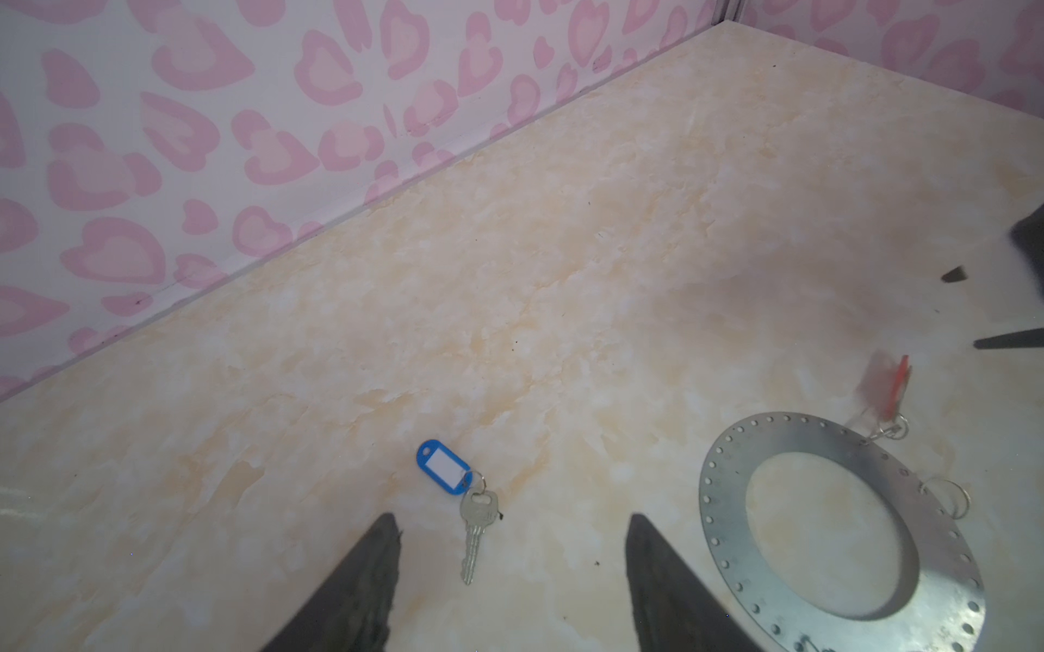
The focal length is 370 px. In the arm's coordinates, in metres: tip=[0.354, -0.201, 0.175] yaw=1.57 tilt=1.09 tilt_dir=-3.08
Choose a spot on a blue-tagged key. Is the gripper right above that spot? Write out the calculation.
Blue-tagged key: pixel (440, 463)
Going straight down, the gripper lands at: (534, 577)
Gap right in the image ≈ -0.066 m
Gap up in the image ≈ 0.068 m
Image right, in the arm's axes = (cos(yaw), sin(yaw)) = (cos(1.57), sin(1.57)) = (0.001, 1.000)
Image up, in the arm's axes = (-sin(yaw), cos(yaw)) = (-1.000, 0.001)
Move = gap right · image right + gap up · image up = -0.066 · (0.001, 1.000) + 0.068 · (-1.000, 0.001) = (-0.068, -0.066) m
Target = tip + move = (0.354, -0.201) + (-0.068, -0.066) = (0.286, -0.267) m
Distance to move = √((-0.068)² + (-0.066)²) = 0.095 m
Lined up (within 0.02 m)? 0.095 ≥ 0.02, so no
